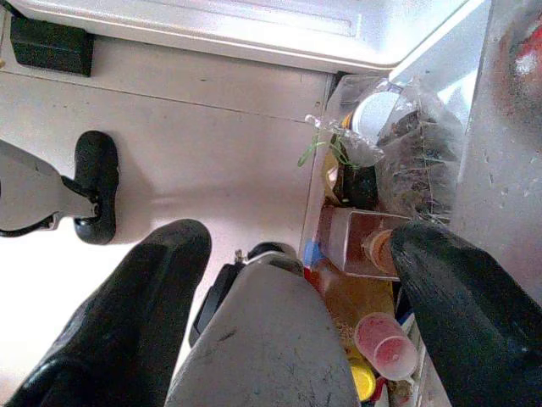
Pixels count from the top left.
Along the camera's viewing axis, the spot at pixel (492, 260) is 7.4 centimeters out.
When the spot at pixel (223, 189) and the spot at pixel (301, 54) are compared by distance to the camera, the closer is the spot at pixel (301, 54).
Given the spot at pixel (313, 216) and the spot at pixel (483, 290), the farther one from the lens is the spot at pixel (313, 216).
